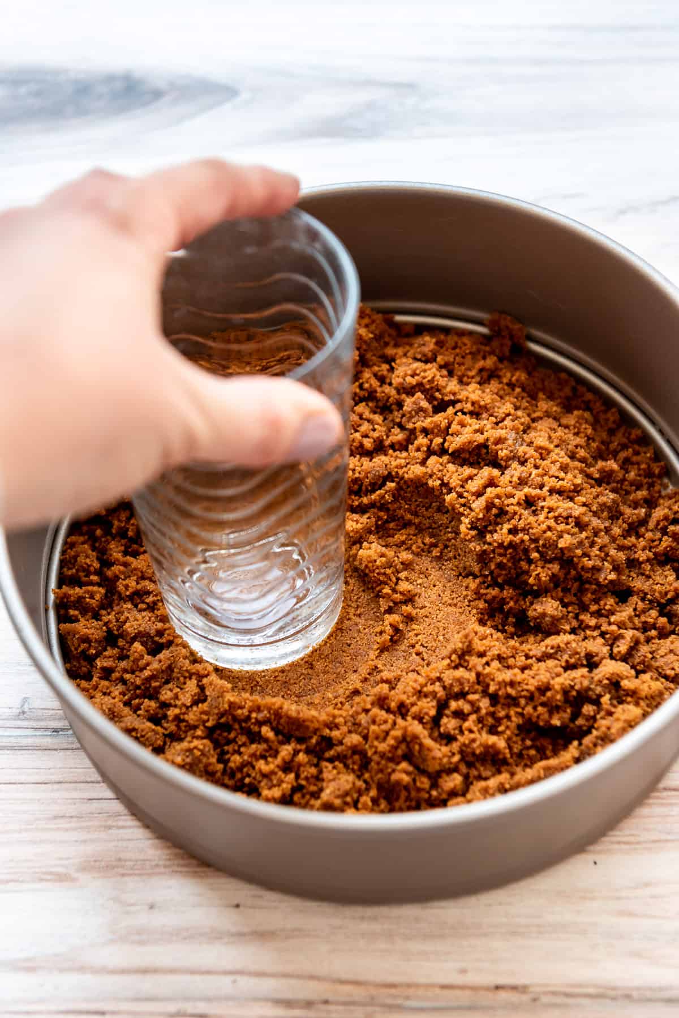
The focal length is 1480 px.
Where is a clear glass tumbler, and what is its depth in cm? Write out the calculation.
Location: (268, 515)
Edges: (243, 666), (276, 218)
Span in the image = √((276 − 243)² + (666 − 218)²) = 449 px
True span ≈ 13.0 cm
Depth = focal length × true span / span in the image = 1480 × 13.0 / 449 = 42.9 cm
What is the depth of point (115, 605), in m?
0.456
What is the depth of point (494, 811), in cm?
36.6
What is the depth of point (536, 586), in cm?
44.5
